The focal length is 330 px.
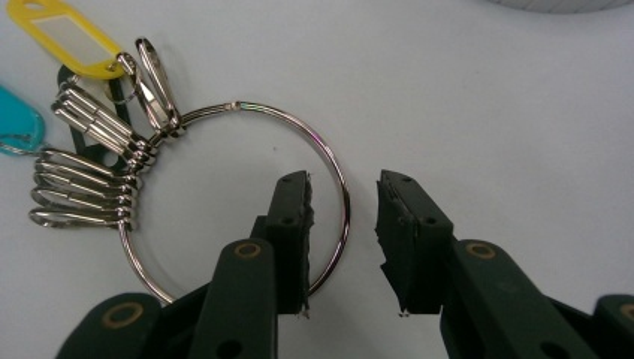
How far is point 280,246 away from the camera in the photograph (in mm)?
72

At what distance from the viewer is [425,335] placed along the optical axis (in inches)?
5.07

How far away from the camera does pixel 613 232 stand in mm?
128

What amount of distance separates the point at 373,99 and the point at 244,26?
0.198 ft

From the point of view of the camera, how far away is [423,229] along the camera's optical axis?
7.1 centimetres

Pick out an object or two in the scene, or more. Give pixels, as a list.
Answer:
- key ring (340,192)

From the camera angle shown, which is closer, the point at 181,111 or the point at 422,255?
the point at 422,255

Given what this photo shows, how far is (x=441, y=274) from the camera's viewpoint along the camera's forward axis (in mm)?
74

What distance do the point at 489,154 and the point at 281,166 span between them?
0.083m

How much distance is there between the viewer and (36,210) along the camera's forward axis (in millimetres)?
124

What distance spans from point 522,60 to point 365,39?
64 millimetres

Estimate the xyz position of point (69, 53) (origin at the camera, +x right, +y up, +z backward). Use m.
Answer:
(-0.092, 0.047, -0.120)

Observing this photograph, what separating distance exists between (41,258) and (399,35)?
17.2 cm

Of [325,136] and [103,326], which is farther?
[325,136]

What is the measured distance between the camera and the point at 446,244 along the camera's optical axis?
0.237ft

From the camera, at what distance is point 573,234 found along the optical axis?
12.8cm

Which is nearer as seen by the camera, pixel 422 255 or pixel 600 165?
pixel 422 255

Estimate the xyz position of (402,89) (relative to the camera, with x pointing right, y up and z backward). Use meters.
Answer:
(0.035, 0.036, -0.130)
